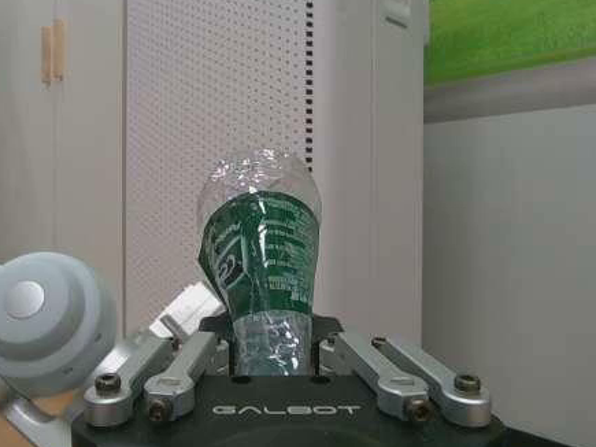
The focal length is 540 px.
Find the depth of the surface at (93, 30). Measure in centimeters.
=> About 124.7 cm.
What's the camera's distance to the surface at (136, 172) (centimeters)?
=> Approximately 108.4 cm.
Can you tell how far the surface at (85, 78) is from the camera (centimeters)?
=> About 128.4 cm.
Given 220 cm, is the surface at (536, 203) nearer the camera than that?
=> yep
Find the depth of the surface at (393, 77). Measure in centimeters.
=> It's about 87.2 cm away.
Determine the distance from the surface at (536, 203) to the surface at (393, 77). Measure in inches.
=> Roughly 15.9 in in a straight line.
